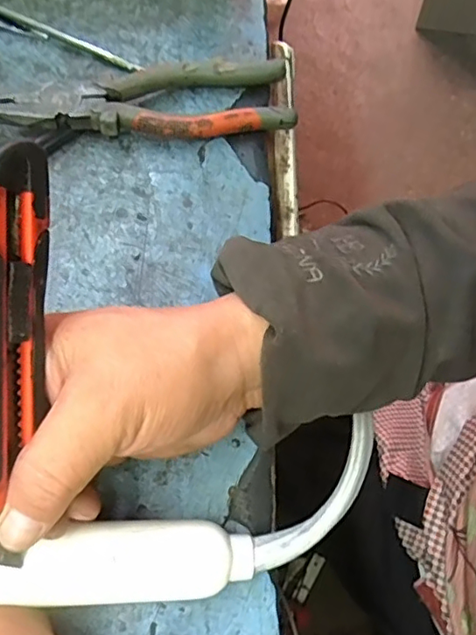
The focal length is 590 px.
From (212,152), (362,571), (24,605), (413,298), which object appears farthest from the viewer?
(362,571)

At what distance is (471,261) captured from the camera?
0.929 feet

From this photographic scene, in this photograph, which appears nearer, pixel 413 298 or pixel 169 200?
pixel 413 298

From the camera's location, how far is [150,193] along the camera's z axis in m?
0.370

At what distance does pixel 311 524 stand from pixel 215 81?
286 millimetres

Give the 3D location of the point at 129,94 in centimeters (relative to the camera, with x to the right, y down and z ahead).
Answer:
(-7.1, -14.7, 38.2)

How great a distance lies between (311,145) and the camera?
135.9cm

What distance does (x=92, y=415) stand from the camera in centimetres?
22.4

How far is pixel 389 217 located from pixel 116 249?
16.2cm

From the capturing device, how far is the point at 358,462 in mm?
307

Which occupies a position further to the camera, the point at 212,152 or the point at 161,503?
the point at 212,152

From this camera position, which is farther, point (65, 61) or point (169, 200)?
point (65, 61)

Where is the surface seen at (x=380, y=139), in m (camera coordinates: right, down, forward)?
(0.346, -0.434, 1.411)

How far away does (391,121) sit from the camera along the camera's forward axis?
1.428 meters

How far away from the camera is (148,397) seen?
0.231m

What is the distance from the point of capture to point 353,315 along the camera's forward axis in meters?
0.265

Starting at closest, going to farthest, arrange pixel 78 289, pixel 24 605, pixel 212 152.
pixel 24 605 → pixel 78 289 → pixel 212 152

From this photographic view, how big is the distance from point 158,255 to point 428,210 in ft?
0.512

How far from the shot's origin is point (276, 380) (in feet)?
0.861

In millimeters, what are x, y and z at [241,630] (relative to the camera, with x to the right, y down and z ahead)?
(2, 144, 274)

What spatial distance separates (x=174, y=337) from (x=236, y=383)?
3.7 centimetres

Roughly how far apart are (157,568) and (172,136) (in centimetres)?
25.6

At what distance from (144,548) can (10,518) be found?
62 mm
